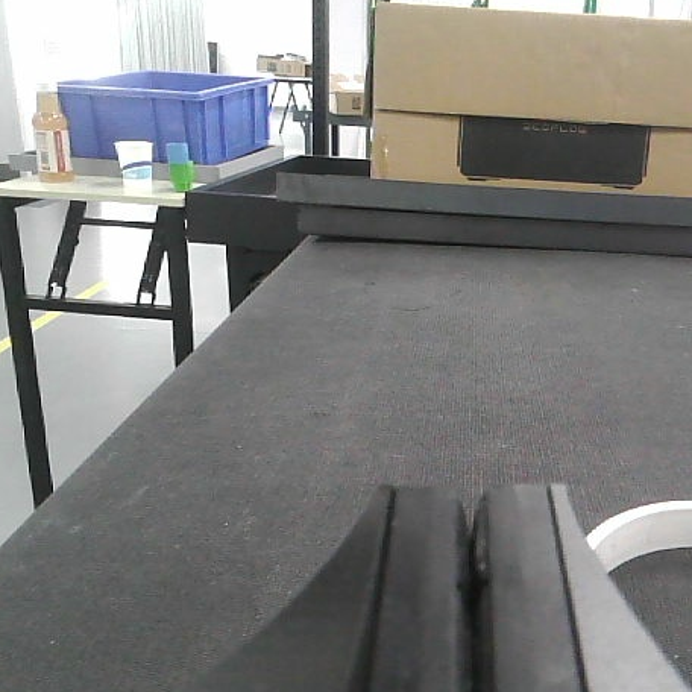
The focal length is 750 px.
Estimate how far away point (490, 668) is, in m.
0.074
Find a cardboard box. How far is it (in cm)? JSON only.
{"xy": [557, 96], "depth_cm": 92.7}
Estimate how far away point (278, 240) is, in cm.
132.7
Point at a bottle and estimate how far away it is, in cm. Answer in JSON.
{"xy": [50, 135], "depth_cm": 136.0}
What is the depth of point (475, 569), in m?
0.090
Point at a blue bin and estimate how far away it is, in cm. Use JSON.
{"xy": [161, 113], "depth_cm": 144.0}
